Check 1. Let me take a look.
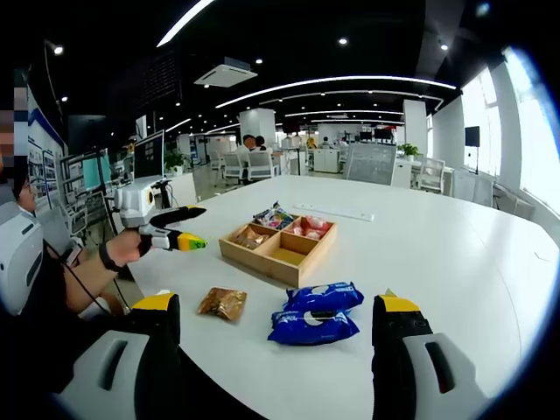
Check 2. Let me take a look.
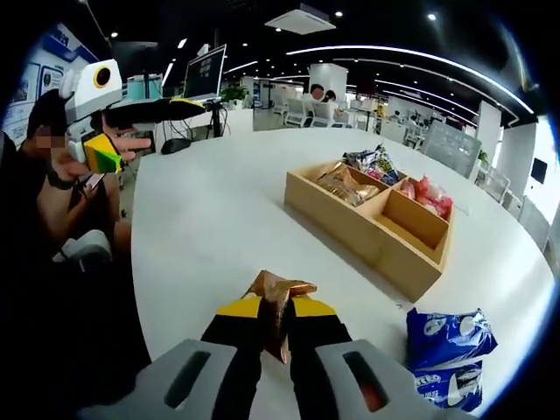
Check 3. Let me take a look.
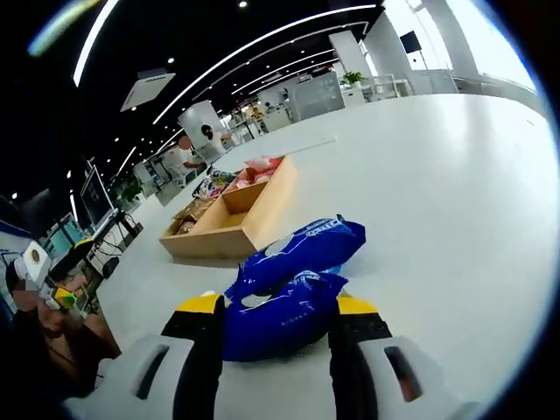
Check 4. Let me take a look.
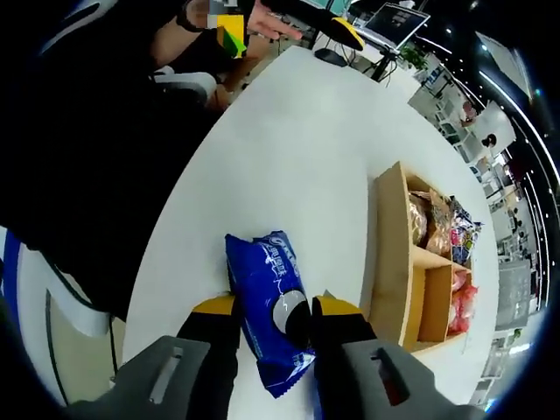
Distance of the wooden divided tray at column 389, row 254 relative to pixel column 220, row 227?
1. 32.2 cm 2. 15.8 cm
2
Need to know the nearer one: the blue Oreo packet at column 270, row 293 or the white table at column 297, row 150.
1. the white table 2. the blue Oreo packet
2
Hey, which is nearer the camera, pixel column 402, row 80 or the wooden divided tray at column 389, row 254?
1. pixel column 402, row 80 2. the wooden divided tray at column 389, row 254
2
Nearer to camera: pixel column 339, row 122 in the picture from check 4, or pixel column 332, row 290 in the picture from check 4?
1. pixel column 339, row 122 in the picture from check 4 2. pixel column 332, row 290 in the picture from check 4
2
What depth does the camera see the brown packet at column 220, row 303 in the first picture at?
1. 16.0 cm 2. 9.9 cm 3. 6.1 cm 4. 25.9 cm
4
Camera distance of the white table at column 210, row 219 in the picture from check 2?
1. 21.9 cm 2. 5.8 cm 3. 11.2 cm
1
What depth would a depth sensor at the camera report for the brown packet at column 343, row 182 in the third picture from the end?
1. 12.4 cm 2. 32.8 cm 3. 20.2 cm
3
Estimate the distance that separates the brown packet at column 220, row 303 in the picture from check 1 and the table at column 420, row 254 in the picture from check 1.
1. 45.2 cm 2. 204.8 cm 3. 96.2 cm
1
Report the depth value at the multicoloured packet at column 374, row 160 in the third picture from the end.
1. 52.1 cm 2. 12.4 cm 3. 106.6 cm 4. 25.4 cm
4
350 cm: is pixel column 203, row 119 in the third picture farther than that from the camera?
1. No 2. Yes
2
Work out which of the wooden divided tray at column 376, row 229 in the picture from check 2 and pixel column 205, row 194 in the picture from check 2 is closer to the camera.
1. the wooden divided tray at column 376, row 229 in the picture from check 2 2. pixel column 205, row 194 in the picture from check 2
1
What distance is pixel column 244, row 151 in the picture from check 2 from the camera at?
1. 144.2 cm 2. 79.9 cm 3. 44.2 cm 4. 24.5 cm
3
